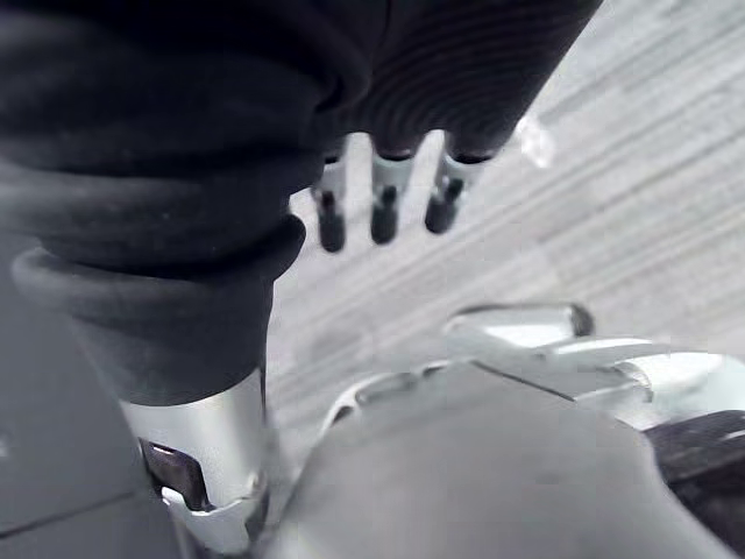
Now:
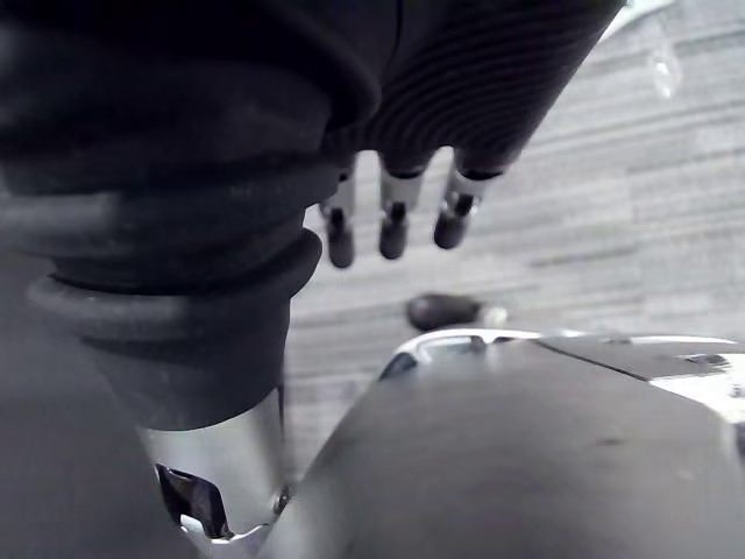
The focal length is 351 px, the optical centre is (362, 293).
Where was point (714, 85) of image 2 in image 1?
[588, 138]
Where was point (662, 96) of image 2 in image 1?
[542, 167]
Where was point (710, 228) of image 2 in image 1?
[640, 269]
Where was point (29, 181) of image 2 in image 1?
on the gripper
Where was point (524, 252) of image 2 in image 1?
[476, 341]
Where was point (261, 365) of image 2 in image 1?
on the gripper
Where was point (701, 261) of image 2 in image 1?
[645, 303]
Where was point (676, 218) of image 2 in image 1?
[602, 269]
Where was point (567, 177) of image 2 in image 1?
[488, 263]
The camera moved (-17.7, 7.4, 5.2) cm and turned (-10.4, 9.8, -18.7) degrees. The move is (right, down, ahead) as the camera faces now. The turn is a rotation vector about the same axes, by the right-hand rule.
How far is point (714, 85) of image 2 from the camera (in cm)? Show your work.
In image 1: (588, 138)
Lens distortion: too large to triangulate
Depth by eye: about 47.5 cm
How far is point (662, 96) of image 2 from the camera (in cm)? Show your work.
In image 1: (542, 167)
Lens distortion: small
Without the rotation = (542, 167) rotated by (10.4, -9.8, 18.7) degrees = (521, 161)
Parallax in x = 521 - 662 = -141 px
Pixels from centre = 521 - 362 = 159 px
Depth = (focal length * move right - pixels from centre * move ahead) / parallax = (351 * (-17.7) - 159 * 5.2) / (-141) = (-6212.7 - 826.8) / (-141) = -7039.5 / (-141) = 49.9 cm
